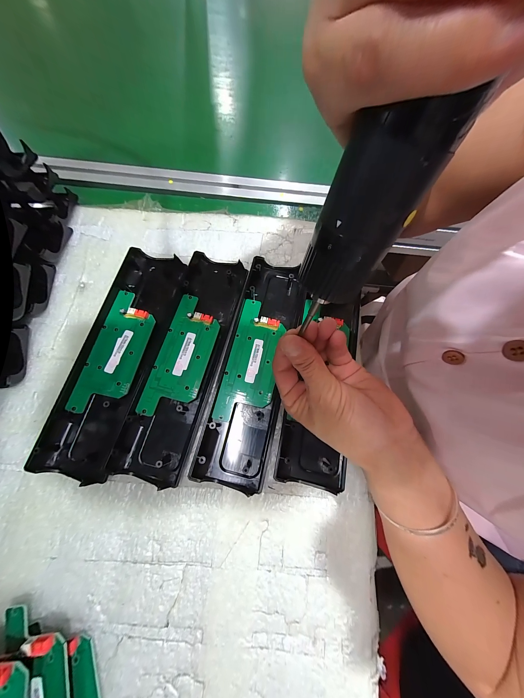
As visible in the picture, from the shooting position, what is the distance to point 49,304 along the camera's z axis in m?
0.27

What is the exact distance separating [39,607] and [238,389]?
244 millimetres

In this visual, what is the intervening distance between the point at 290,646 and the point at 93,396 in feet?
0.92

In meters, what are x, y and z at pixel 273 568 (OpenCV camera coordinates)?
(0.010, 0.195, 0.203)

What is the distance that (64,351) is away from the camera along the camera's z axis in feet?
0.84

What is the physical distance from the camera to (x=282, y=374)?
0.595ft

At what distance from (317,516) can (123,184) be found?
0.49 metres

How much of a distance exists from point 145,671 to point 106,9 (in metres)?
1.20

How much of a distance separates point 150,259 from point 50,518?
28.4 centimetres

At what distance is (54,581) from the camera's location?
0.20m

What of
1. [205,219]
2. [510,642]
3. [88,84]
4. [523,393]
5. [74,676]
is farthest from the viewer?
[88,84]

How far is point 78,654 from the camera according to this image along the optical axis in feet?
0.60

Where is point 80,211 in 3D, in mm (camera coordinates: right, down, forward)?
(-249, -189, 313)

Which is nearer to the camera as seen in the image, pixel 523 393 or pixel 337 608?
pixel 523 393

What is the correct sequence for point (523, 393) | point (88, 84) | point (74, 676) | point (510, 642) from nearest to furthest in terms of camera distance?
point (523, 393), point (510, 642), point (74, 676), point (88, 84)

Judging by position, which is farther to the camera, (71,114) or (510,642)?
(71,114)

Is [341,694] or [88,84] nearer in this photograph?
[341,694]

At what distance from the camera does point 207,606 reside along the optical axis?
193 millimetres

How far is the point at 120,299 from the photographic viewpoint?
26.2 centimetres

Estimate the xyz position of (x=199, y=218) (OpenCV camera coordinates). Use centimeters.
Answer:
(-8.5, -18.0, 31.2)

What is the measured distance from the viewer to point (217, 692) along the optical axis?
17.9 cm

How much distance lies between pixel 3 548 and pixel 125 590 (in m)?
0.12

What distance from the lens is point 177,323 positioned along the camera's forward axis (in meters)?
0.26
